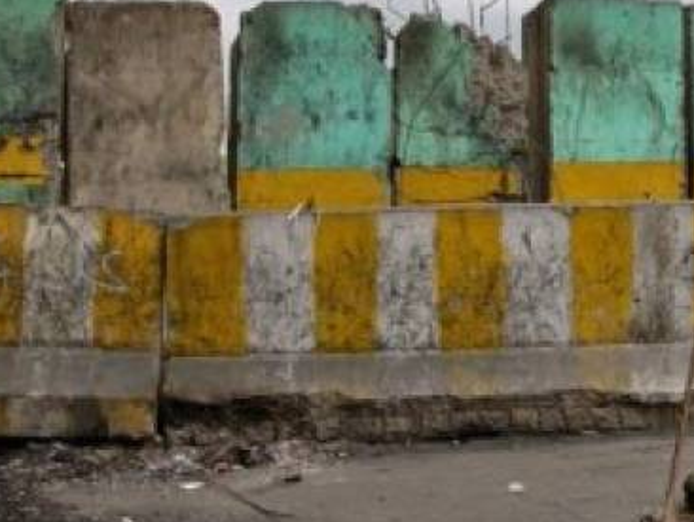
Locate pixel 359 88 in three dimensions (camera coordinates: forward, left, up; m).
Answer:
(10.25, -0.08, 1.15)

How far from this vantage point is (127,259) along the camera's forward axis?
352 inches

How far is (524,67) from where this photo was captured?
1088 cm

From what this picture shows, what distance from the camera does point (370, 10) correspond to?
33.8 feet

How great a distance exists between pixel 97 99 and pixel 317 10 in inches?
62.1

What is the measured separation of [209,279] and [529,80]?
3.01 meters

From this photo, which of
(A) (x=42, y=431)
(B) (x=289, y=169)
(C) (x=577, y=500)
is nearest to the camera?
(C) (x=577, y=500)

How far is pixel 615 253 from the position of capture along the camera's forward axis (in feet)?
30.7

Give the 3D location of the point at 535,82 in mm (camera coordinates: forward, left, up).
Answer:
(10583, -1310, 1237)

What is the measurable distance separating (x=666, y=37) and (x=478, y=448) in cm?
350

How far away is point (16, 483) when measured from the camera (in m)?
8.09

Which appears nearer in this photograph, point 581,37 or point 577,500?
point 577,500

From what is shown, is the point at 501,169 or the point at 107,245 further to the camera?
the point at 501,169

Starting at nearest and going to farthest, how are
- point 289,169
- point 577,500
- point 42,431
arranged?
point 577,500 → point 42,431 → point 289,169

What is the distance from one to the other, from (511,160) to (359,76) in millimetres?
1221

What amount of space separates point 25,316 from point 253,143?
2.11 metres

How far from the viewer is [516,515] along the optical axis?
6927 mm

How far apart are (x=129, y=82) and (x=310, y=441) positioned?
2.83 m

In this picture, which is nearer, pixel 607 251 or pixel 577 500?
pixel 577 500

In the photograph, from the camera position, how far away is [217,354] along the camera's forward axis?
9.00m

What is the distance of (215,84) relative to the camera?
10166mm

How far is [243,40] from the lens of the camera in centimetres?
1025

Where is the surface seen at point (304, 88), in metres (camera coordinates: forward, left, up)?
(10.21, 0.28, 1.15)
